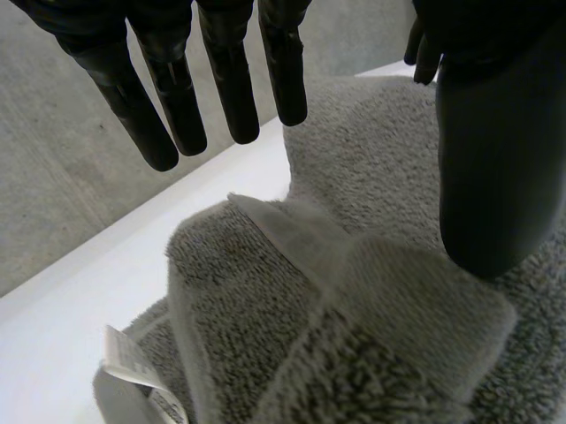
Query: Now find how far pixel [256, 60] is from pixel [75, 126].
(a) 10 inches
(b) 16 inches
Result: b
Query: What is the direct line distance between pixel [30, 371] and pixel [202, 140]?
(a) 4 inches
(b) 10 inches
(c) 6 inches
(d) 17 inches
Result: b
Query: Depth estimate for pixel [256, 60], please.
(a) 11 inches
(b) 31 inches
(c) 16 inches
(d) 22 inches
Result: b
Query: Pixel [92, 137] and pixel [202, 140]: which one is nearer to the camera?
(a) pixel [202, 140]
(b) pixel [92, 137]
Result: a
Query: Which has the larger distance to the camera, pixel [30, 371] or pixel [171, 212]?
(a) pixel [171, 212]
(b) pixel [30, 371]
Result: a
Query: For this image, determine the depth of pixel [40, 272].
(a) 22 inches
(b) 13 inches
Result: a
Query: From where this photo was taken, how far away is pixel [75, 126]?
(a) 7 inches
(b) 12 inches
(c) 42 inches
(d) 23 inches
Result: d
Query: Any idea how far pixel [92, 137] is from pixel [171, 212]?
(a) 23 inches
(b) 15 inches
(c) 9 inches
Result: c
